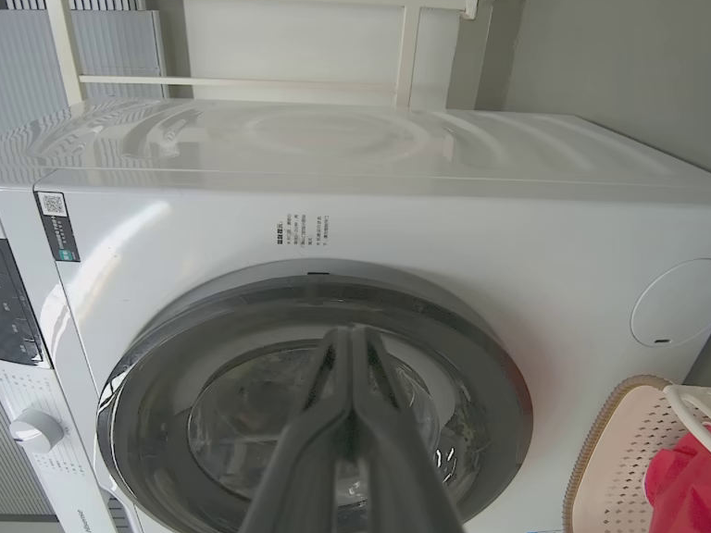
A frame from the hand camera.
The machine at (578, 240) lies at roughly 40.1 cm from the camera.
Of the pair the spot at pixel (442, 274) and the spot at pixel (24, 92), the one farther out is the spot at pixel (24, 92).
In camera coordinates, the spot at pixel (430, 248) has a depth of 39.5 cm.
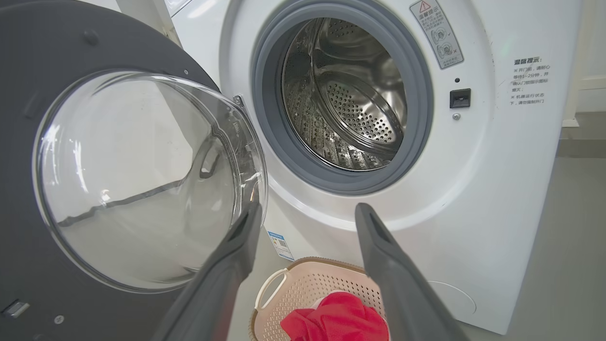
The basket at (302, 282) lies at roughly 52.7 cm from the camera.
Of the pair the spot at pixel (477, 308) and the spot at pixel (313, 263), the one farther out is the spot at pixel (313, 263).
In camera coordinates, the spot at pixel (451, 264) has a depth of 37.0 cm.
